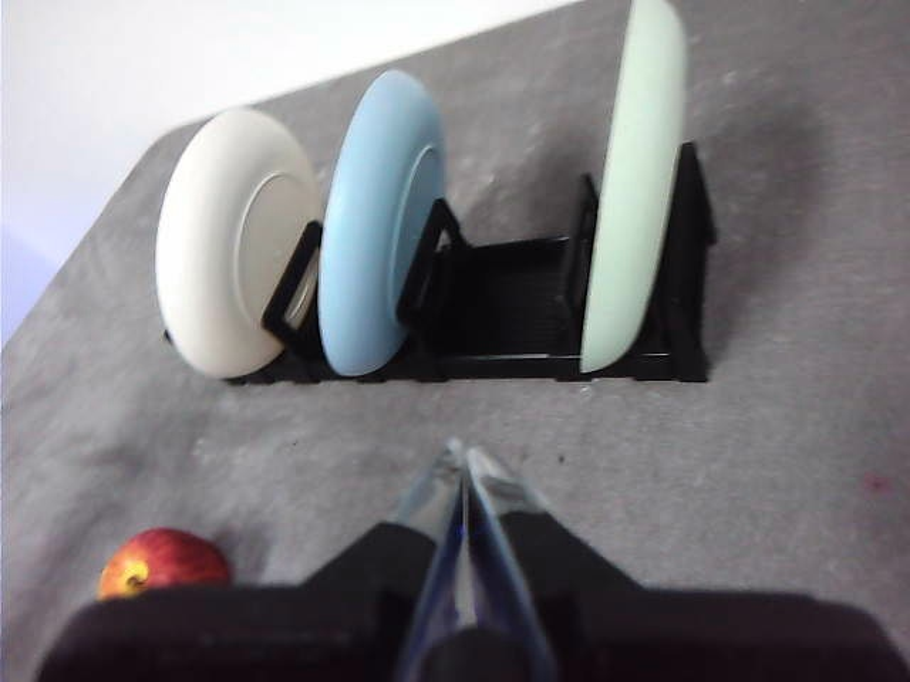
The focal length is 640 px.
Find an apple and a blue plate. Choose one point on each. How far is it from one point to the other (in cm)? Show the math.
Apple: at (162, 557), depth ≈ 40.3 cm
Blue plate: at (390, 176), depth ≈ 34.4 cm
Offset across the image ≈ 26.9 cm
Depth offset = 40.3 - 34.4 = 5.9 cm
Straight-line distance = √(offset across the image² + depth offset²) = √(26.9² + 5.9²) = 27.5 cm
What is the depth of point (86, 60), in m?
0.93
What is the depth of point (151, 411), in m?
0.60
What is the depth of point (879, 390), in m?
0.33
